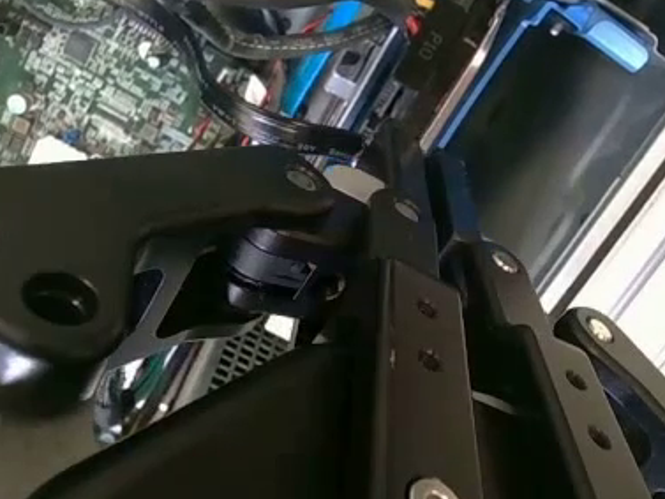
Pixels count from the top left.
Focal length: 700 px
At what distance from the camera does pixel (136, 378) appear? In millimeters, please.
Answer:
327
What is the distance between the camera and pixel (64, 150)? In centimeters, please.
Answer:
32.4
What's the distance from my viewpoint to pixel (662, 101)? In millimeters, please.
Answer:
174
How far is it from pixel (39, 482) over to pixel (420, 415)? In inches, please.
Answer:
1.5
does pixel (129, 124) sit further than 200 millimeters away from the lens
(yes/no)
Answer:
yes
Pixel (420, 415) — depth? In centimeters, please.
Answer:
7.7
